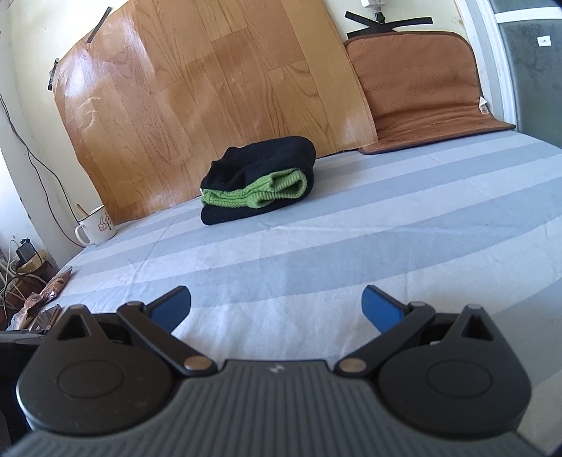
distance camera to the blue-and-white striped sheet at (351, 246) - 227 mm
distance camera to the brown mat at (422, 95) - 447 mm
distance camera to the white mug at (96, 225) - 544 mm
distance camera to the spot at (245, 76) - 484 mm
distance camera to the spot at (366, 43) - 416 mm
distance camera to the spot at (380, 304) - 107 mm
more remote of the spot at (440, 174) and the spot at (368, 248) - The spot at (440, 174)
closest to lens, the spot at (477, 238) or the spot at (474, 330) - The spot at (474, 330)
